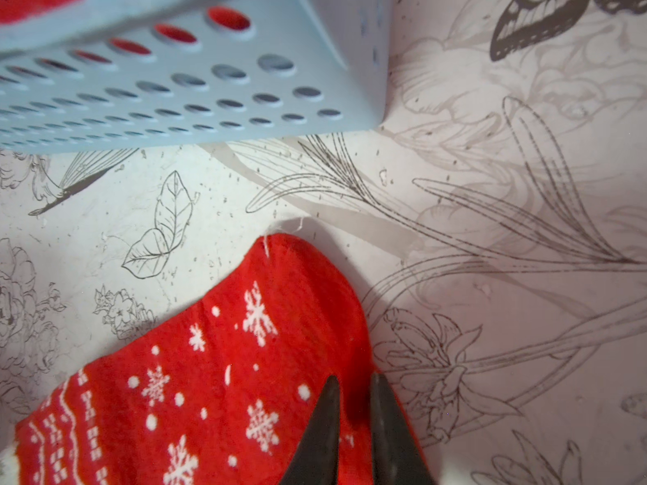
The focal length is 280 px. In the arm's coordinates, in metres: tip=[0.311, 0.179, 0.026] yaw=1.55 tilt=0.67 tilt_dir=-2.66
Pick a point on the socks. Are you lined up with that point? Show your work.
Socks: pixel (232, 367)
Where the gripper would land, going straight down: (363, 383)
Error right in the image ≈ -0.057 m
Error up in the image ≈ 0.000 m
Image right, in the arm's axes = (cos(yaw), sin(yaw)) = (cos(1.55), sin(1.55)) = (0.021, 1.000)
Image up, in the arm's axes = (-sin(yaw), cos(yaw)) = (-1.000, 0.021)
Move = error right · image right + error up · image up = -0.057 · (0.021, 1.000) + 0.000 · (-1.000, 0.021) = (-0.001, -0.057) m
Target = tip + move = (0.311, 0.179) + (-0.001, -0.057) = (0.310, 0.122) m
Length of the move = √((-0.001)² + (-0.057)²) = 0.057 m
Lined up (within 0.02 m)? 0.057 ≥ 0.02, so no
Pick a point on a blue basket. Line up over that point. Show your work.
Blue basket: pixel (180, 90)
Where the gripper would land, going straight down: (363, 383)
Error right in the image ≈ -0.044 m
Error up in the image ≈ 0.090 m
Image right, in the arm's axes = (cos(yaw), sin(yaw)) = (cos(1.55), sin(1.55)) = (0.021, 1.000)
Image up, in the arm's axes = (-sin(yaw), cos(yaw)) = (-1.000, 0.021)
Move = error right · image right + error up · image up = -0.044 · (0.021, 1.000) + 0.090 · (-1.000, 0.021) = (-0.091, -0.042) m
Target = tip + move = (0.311, 0.179) + (-0.091, -0.042) = (0.220, 0.137) m
Length of the move = √((-0.091)² + (-0.042)²) = 0.100 m
Lined up before the move (within 0.02 m)? 0.100 ≥ 0.02, so no
